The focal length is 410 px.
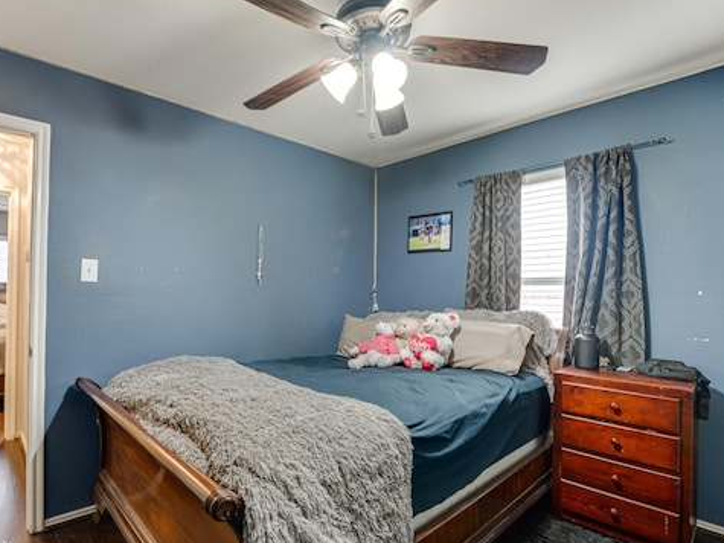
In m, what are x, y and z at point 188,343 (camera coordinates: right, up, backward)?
(-1.12, -0.47, -2.52)

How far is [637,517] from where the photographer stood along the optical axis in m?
2.00

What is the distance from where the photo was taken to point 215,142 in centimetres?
273

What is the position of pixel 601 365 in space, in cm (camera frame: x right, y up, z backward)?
(132, -53, -237)

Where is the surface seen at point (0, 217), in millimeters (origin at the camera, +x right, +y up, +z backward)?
(-5482, 820, -5798)

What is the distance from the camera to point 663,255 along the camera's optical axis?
2430 mm

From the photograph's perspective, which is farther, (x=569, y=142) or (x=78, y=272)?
(x=569, y=142)

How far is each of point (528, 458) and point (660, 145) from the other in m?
1.90

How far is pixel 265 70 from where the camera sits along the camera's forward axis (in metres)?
2.21

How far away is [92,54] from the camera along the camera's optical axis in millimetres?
2011

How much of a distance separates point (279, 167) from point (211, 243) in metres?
0.85

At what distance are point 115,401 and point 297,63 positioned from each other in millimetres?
1907

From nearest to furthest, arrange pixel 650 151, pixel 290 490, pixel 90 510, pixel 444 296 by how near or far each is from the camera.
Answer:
pixel 290 490, pixel 90 510, pixel 650 151, pixel 444 296

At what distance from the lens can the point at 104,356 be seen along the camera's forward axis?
217 centimetres

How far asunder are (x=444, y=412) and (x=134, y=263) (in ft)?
6.24

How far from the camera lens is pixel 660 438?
1.97 metres

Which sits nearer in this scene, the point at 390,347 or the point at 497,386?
the point at 497,386

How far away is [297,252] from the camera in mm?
3218

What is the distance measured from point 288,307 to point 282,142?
1.28m

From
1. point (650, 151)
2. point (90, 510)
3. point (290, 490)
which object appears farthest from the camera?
point (650, 151)

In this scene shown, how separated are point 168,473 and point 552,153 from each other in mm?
2882

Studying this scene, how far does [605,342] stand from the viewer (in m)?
2.49
